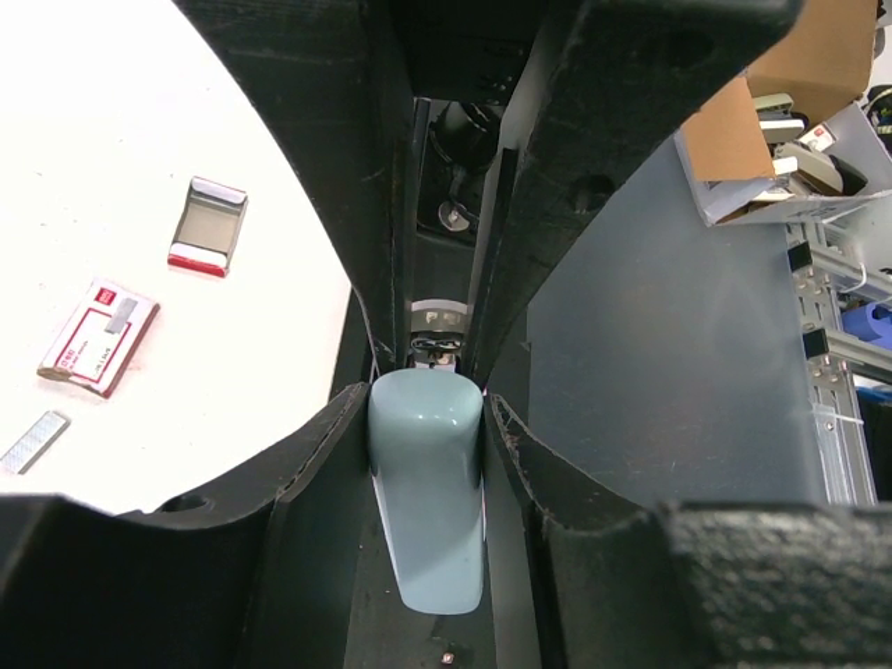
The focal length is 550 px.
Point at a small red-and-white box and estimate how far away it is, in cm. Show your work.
Pixel: (94, 347)
Opposite edges: (74, 382), (125, 290)
Span in pixels = √((125 - 74)² + (382 - 290)²) = 105 px
Actual span ≈ 6.5 cm
Depth = focal length × actual span / span in pixels = 550 × 6.5 / 105 = 34.0 cm
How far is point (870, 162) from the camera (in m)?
0.662
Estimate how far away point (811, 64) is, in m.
0.603
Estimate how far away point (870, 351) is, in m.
0.647
